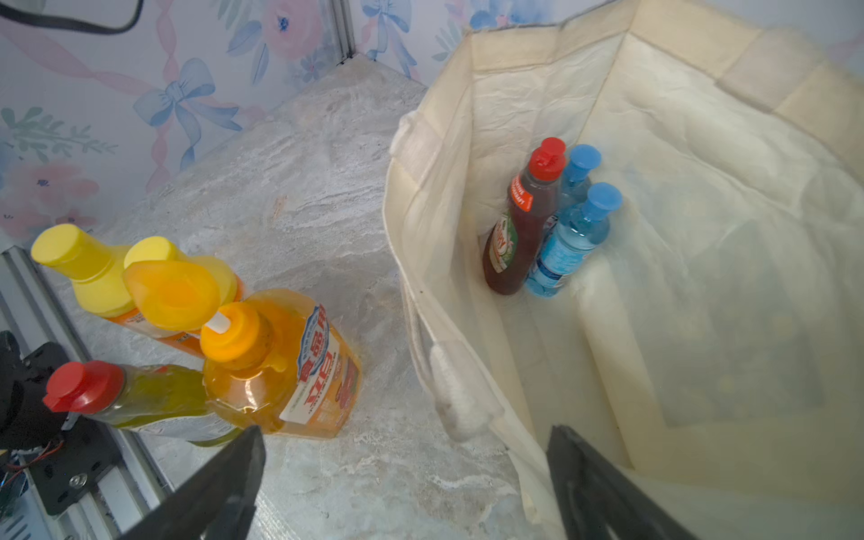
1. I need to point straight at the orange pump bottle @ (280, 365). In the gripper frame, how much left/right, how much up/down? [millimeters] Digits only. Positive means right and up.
[-86, -50]
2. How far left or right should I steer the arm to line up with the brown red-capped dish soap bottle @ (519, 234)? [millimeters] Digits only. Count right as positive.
111
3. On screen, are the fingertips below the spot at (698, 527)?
no
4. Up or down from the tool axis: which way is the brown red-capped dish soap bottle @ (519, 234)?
down
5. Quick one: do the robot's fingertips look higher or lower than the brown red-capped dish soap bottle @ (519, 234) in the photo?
lower
